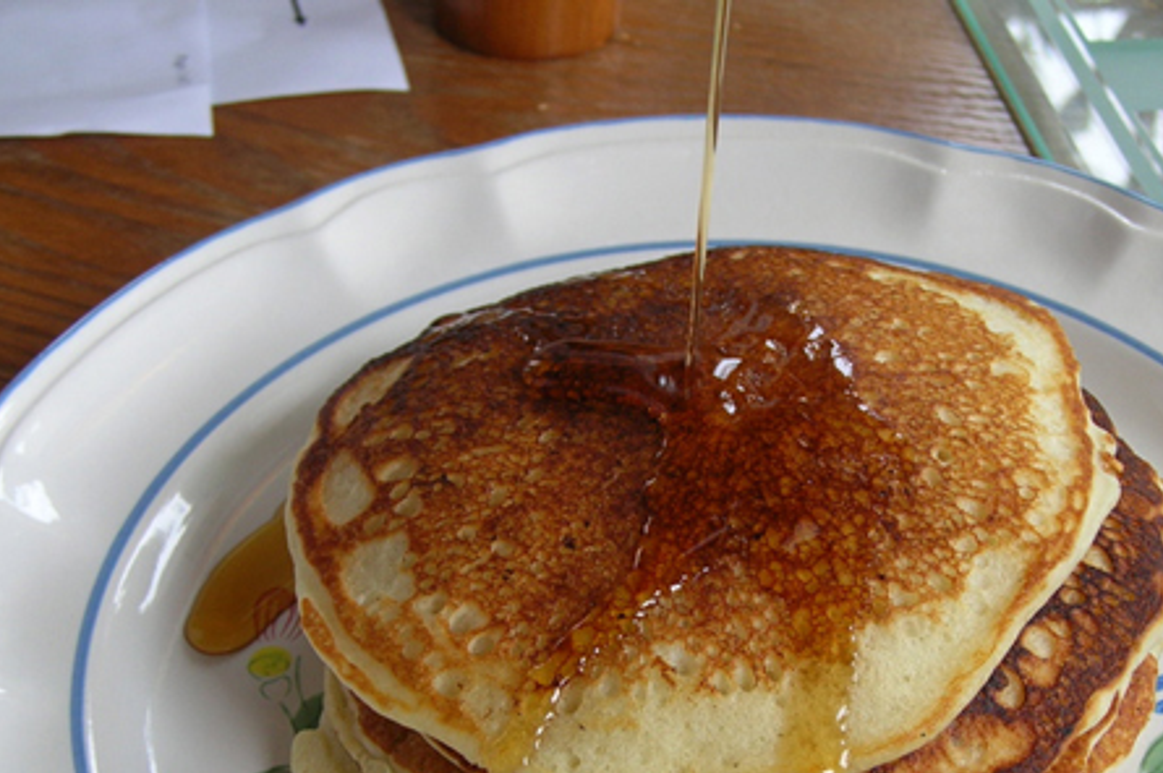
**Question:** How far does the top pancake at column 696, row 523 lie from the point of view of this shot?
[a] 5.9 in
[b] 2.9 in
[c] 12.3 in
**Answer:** c

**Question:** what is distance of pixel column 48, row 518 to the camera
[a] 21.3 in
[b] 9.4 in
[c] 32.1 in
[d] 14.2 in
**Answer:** d

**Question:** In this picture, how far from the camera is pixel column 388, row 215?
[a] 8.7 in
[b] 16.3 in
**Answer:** b

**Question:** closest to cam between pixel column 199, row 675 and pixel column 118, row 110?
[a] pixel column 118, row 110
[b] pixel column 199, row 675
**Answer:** b

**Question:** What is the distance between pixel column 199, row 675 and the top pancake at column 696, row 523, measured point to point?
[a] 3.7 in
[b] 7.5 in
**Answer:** a

